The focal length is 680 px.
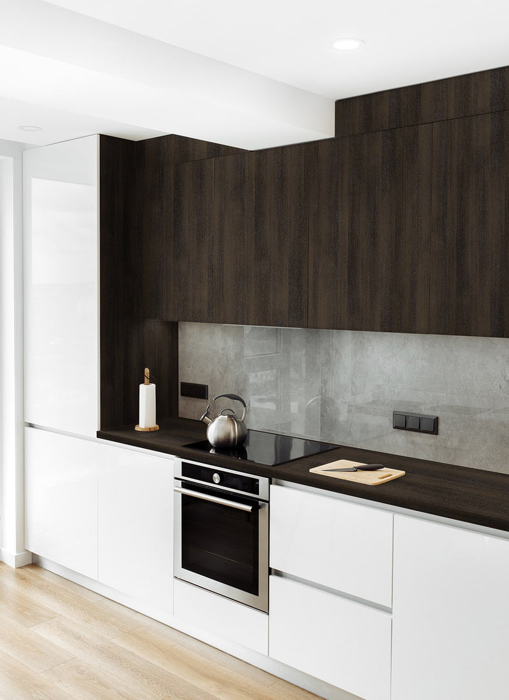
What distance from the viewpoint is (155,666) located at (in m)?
2.99

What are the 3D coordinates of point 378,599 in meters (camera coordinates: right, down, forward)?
(0.45, 0.91, 2.48)

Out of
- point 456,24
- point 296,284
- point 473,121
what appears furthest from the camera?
point 296,284

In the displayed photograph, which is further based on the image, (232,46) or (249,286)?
(249,286)

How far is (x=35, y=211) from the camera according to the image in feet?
12.5

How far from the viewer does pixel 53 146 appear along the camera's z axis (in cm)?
371

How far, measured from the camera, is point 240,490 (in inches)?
115

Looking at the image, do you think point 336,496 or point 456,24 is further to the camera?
point 336,496

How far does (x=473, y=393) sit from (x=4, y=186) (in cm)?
279

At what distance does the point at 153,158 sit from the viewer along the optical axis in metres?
3.60

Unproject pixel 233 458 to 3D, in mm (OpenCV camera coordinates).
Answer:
(-91, 465, 2930)

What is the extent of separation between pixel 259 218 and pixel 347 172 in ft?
1.64

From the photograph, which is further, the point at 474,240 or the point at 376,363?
the point at 376,363

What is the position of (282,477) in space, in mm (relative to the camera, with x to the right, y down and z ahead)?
(111, 513, 2748)

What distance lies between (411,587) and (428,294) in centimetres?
107

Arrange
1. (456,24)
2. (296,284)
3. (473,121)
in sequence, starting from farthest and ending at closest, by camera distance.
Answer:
(296,284) → (473,121) → (456,24)

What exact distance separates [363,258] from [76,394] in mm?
1750

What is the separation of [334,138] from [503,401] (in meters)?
1.28

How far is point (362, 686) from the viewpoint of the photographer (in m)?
2.54

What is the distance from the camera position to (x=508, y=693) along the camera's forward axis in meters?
2.18

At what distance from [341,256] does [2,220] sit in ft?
6.92

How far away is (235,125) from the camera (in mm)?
2686

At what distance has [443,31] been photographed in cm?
209
